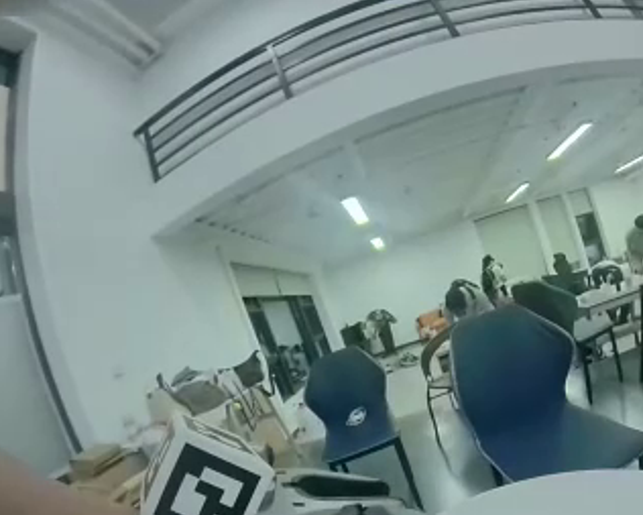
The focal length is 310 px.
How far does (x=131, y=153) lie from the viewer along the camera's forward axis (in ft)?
14.725

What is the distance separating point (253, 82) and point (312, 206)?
2.568 m

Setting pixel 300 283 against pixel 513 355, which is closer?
pixel 513 355

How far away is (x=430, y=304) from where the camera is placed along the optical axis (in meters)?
7.918

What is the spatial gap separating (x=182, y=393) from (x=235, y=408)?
553 millimetres

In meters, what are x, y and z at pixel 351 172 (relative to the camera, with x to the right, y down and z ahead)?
(0.479, -1.456, 5.340)

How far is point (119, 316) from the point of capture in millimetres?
3254

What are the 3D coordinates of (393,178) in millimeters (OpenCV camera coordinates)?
(1366, -1577, 6041)

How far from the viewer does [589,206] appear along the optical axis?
7235 mm

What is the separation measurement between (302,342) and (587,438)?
715.5 cm

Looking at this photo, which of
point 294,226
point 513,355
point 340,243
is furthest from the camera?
point 340,243

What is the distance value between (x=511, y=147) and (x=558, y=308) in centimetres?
489.5

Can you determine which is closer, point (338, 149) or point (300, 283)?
point (338, 149)

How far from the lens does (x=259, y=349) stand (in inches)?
225.71

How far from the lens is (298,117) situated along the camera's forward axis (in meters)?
3.700

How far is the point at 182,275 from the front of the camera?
4.558 m

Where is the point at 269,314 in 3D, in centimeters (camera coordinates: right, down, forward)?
(-122.6, 129.2, 711.1)

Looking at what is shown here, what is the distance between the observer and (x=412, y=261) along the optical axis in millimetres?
8126

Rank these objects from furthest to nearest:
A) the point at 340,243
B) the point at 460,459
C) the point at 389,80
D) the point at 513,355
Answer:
the point at 340,243 → the point at 389,80 → the point at 460,459 → the point at 513,355

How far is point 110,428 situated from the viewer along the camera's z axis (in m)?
2.478

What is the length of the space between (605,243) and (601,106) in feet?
14.540

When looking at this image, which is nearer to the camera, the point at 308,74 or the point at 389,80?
the point at 389,80

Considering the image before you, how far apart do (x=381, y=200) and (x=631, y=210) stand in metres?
7.459
